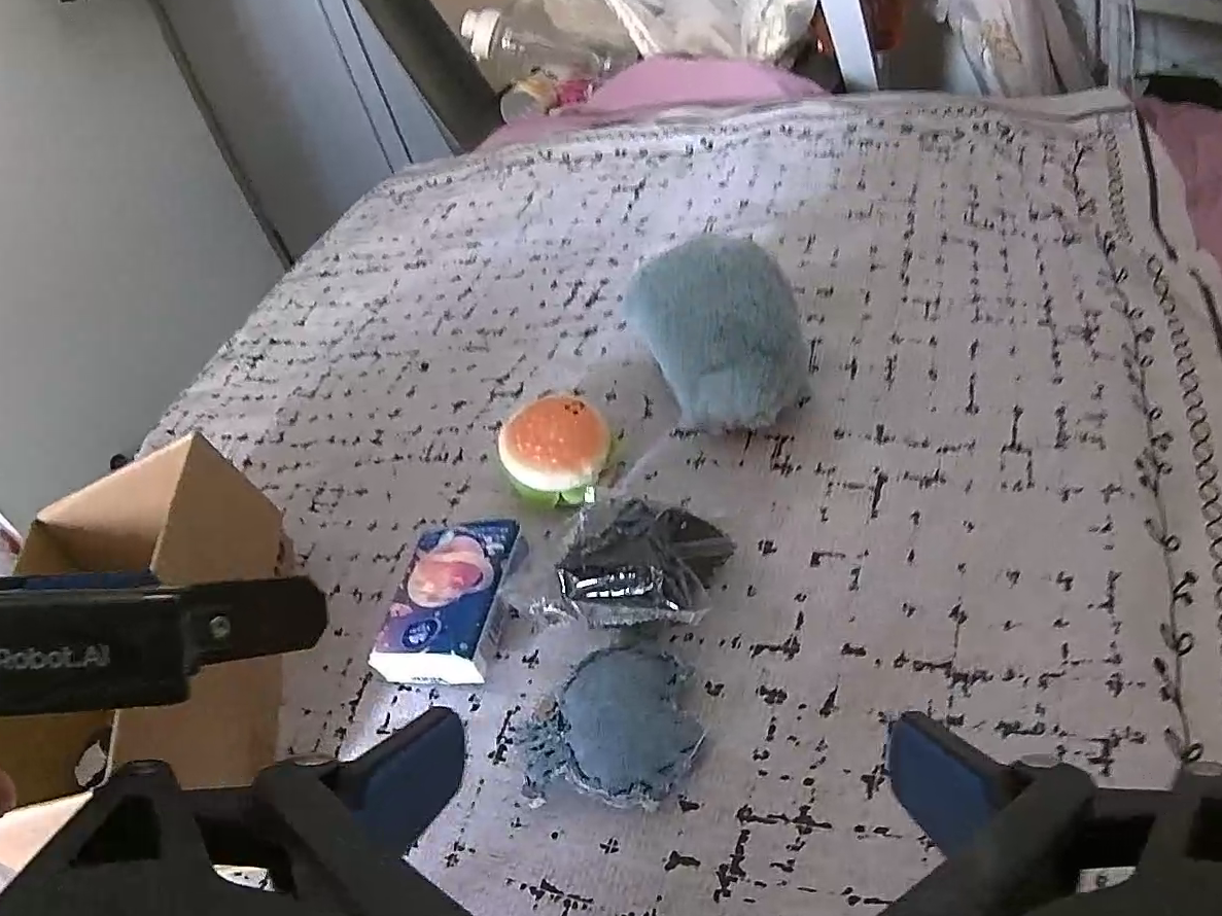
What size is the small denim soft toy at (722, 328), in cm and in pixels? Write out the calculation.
Physical span ≈ 8.9 cm
Endpoints: (678, 245), (772, 422)
Span in pixels = √((772 − 678)² + (422 − 245)²) = 200 px
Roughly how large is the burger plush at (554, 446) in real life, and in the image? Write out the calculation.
Physical span ≈ 5.2 cm
Endpoints: (524, 494), (584, 399)
Span in pixels = √((584 − 524)² + (494 − 399)²) = 112 px
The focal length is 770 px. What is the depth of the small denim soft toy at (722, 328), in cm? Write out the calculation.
Distance = focal length × physical span / span in pixels = 770 × 8.9 / 200 = 34.3 cm
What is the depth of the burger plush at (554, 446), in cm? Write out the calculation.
Distance = focal length × physical span / span in pixels = 770 × 5.2 / 112 = 35.8 cm
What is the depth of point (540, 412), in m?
0.35
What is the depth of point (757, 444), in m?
0.35
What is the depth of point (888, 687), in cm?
25.8
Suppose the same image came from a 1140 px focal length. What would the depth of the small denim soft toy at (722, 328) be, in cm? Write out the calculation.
Distance = focal length × physical span / span in pixels = 1140 × 8.9 / 200 = 50.7 cm
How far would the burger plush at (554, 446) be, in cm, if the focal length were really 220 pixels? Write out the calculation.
Distance = focal length × physical span / span in pixels = 220 × 5.2 / 112 = 10.2 cm
